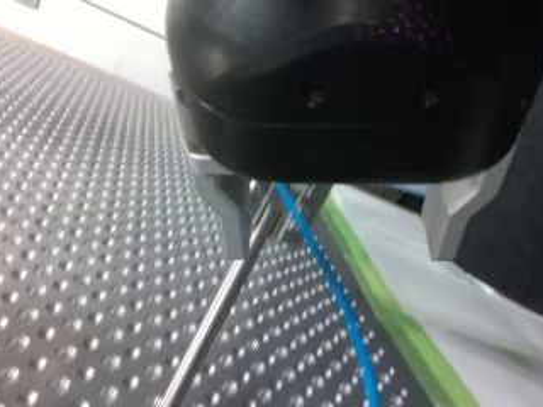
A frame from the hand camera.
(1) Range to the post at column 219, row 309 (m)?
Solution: about 0.192m
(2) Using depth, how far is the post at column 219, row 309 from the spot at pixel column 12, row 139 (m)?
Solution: about 0.298m
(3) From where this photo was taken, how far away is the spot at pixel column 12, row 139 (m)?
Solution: about 0.414m
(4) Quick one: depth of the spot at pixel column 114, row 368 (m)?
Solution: about 0.242m
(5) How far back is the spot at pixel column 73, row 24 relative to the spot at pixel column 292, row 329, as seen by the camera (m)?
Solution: about 0.777m
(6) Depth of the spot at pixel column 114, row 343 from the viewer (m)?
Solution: about 0.256m
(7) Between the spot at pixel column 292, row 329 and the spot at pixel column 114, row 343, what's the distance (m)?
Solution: about 0.128m
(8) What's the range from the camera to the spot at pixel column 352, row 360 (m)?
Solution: about 0.342m
